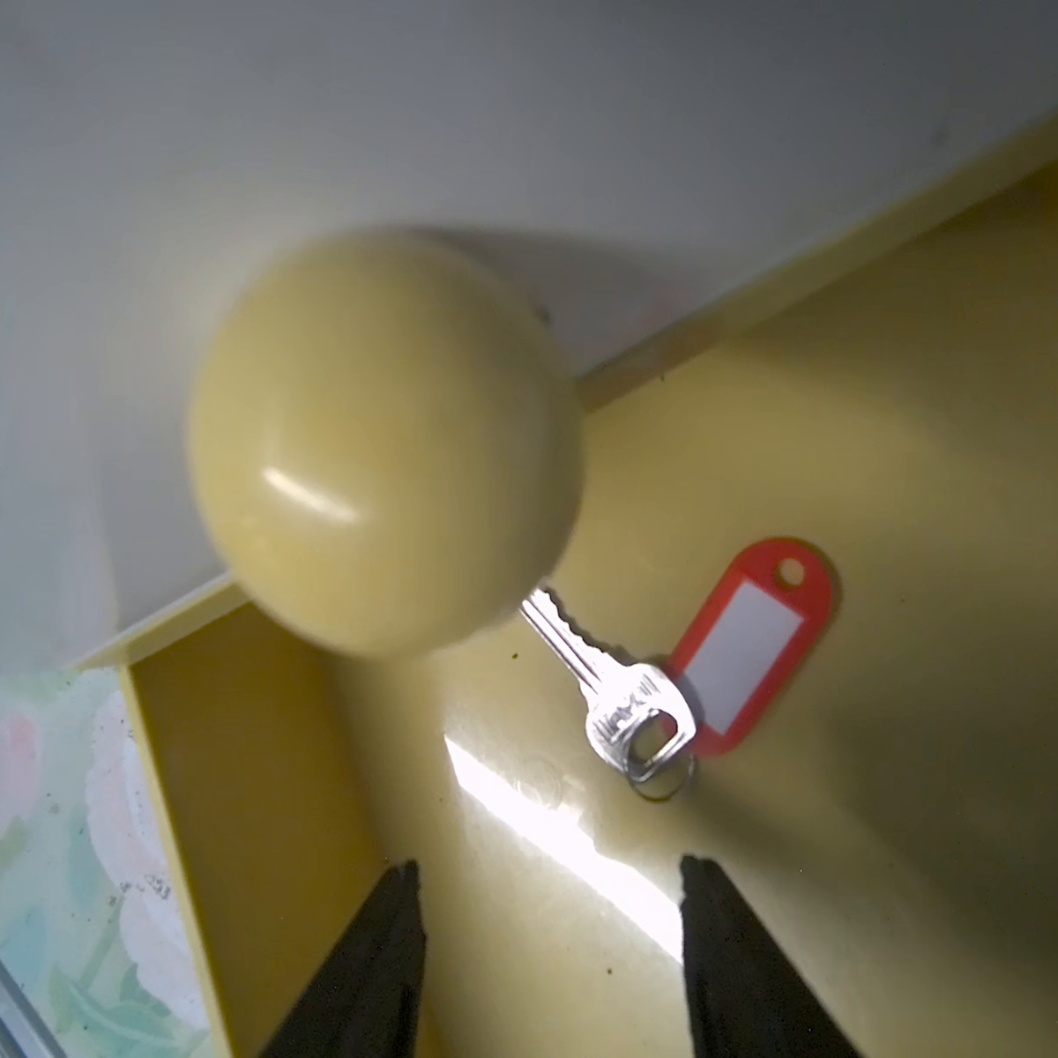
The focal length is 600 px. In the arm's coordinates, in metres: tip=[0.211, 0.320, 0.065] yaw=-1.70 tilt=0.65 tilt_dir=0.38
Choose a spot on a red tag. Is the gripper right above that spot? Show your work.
Red tag: pixel (765, 614)
Where the gripper would land: (611, 796)
Offset right in the image ≈ 0.035 m
Offset up in the image ≈ 0.040 m
Image right, in the arm's axes = (cos(yaw), sin(yaw)) = (cos(-1.70), sin(-1.70)) = (-0.129, -0.992)
Image up, in the arm's axes = (-sin(yaw), cos(yaw)) = (0.992, -0.129)
Move = offset right × image right + offset up × image up = 0.035 × (-0.129, -0.992) + 0.040 × (0.992, -0.129) = (0.035, -0.040) m
Goal = tip + move = (0.211, 0.320) + (0.035, -0.040) = (0.246, 0.280) m
Length of the move = √(0.035² + (-0.040)²) = 0.053 m
Lined up (within 0.02 m)? 0.053 ≥ 0.02, so no
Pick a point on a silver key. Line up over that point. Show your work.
Silver key: pixel (629, 696)
Where the gripper would land: (611, 796)
Offset right in the image ≈ 0.005 m
Offset up in the image ≈ 0.022 m
Image right, in the arm's axes = (cos(yaw), sin(yaw)) = (cos(-1.70), sin(-1.70)) = (-0.129, -0.992)
Image up, in the arm's axes = (-sin(yaw), cos(yaw)) = (0.992, -0.129)
Move = offset right × image right + offset up × image up = 0.005 × (-0.129, -0.992) + 0.022 × (0.992, -0.129) = (0.021, -0.008) m
Goal = tip + move = (0.211, 0.320) + (0.021, -0.008) = (0.232, 0.312) m
Length of the move = √(0.021² + (-0.008)²) = 0.022 m
Already lined up (within 0.02 m)? 0.022 ≥ 0.02, so no
